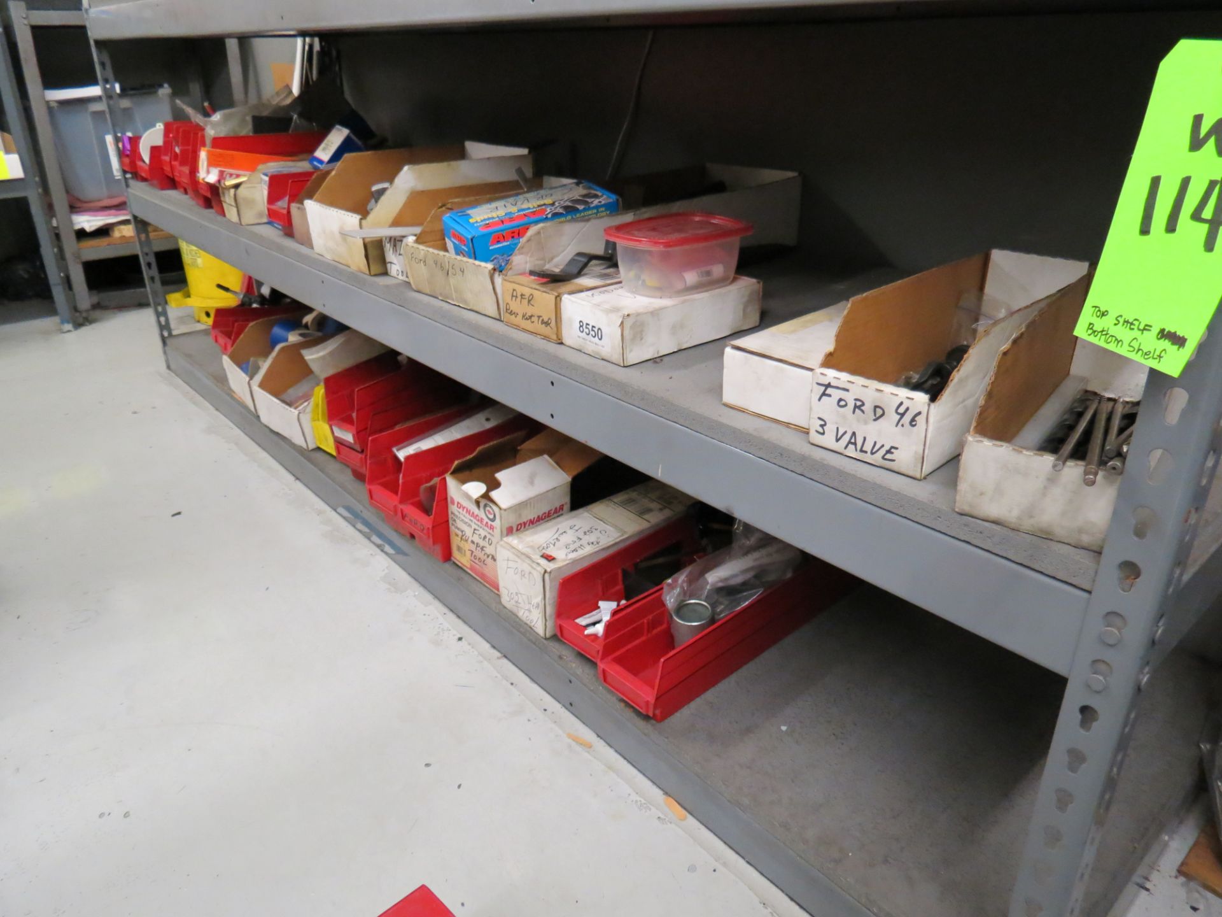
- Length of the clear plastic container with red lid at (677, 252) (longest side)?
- approximately 0.15 meters
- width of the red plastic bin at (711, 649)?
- approximately 0.13 meters
